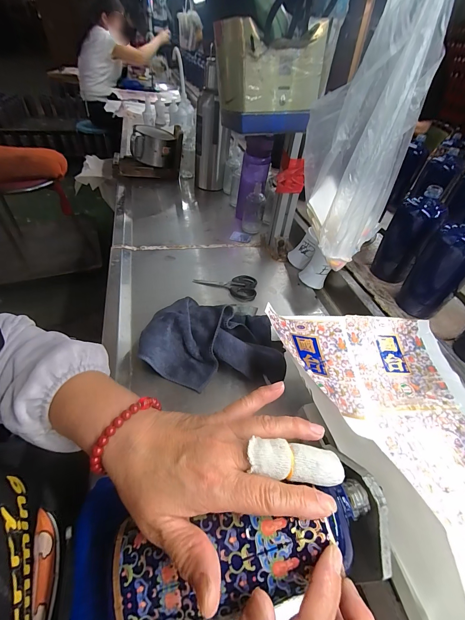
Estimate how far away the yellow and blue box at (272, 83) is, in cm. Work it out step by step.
Edge pixels: (249, 17), (249, 135)
True size ≈ 19.7 cm
Apparent size = 135 - 17 = 118 px
Focal length ≈ 280 px
Depth = focal length × true size / apparent size = 280 × 19.7 / 118 = 46.7 cm
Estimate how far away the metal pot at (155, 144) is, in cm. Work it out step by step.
Edge pixels: (130, 145), (175, 145)
True size ≈ 15.3 cm
Apparent size = 175 - 130 = 45 px
Depth = focal length × true size / apparent size = 280 × 15.3 / 45 = 95.2 cm
